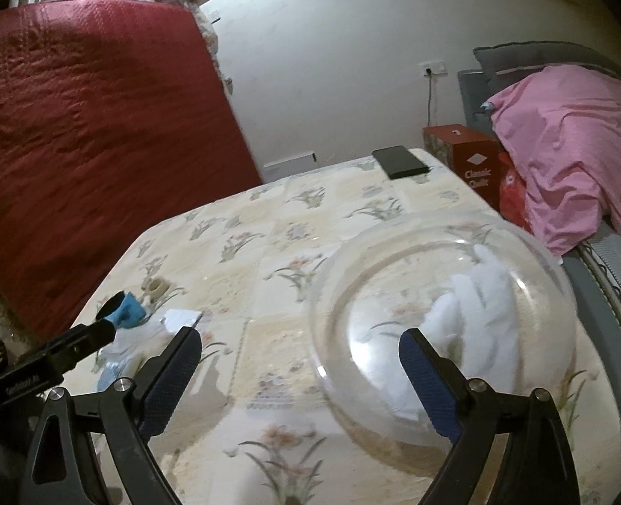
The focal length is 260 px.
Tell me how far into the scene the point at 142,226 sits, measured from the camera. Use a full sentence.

The point at 142,226 sits 85.7 centimetres from the camera.

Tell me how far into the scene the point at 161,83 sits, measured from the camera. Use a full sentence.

The point at 161,83 sits 96.2 centimetres from the camera.

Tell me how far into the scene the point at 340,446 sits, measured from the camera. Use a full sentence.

The point at 340,446 sits 14.0 centimetres from the camera.

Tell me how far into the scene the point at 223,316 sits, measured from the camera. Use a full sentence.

The point at 223,316 sits 28.0 centimetres from the camera.

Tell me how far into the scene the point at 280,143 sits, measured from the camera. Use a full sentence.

The point at 280,143 sits 177.1 centimetres from the camera.

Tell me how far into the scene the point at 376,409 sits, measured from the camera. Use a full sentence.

The point at 376,409 sits 14.6 centimetres from the camera.

